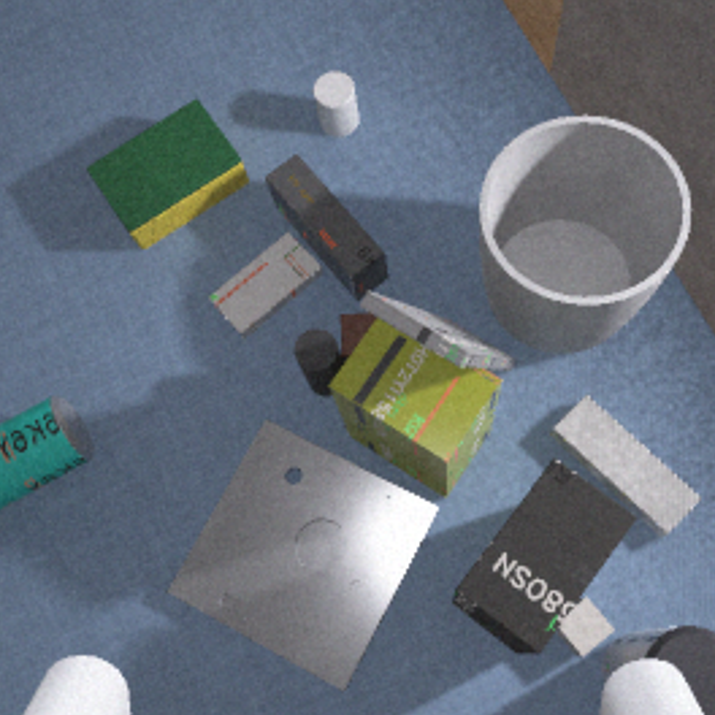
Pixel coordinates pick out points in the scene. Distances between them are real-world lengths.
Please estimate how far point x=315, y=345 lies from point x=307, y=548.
144 mm
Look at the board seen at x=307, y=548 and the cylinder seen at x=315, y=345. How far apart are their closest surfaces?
36 mm
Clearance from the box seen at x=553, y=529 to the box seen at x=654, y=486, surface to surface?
37 mm
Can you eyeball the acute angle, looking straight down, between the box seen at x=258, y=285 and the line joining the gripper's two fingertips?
42°
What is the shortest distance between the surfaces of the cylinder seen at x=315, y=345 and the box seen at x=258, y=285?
50 mm
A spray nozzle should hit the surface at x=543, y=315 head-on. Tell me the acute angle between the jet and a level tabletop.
3°
